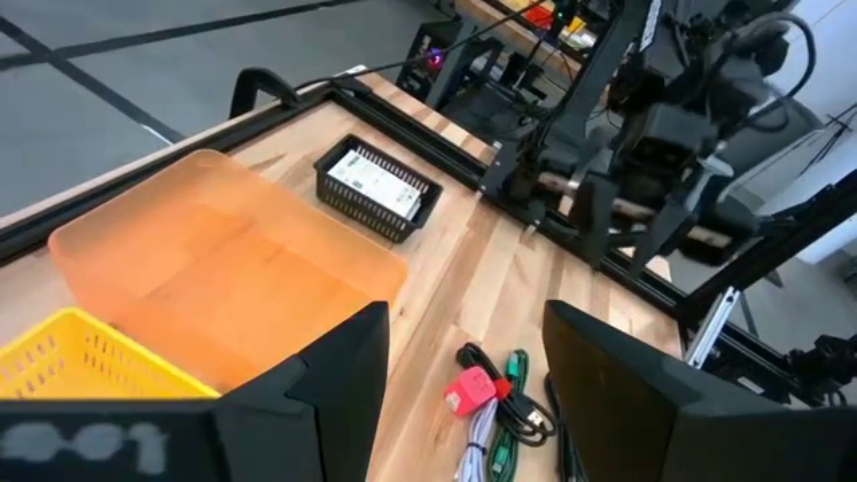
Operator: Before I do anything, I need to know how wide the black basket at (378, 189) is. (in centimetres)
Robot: 15.9 centimetres.
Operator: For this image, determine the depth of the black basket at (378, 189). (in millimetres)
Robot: 581 millimetres.
